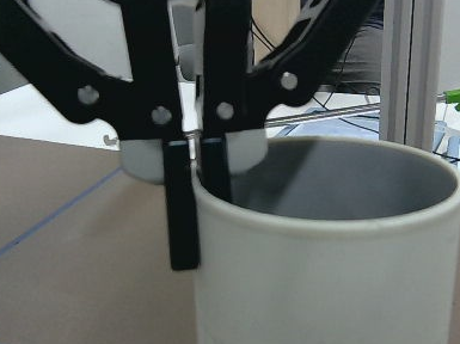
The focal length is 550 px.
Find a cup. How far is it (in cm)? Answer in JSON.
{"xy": [325, 275], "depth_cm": 14.6}
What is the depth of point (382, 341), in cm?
15.4
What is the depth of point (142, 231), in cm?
63.9
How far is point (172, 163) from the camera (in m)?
0.16
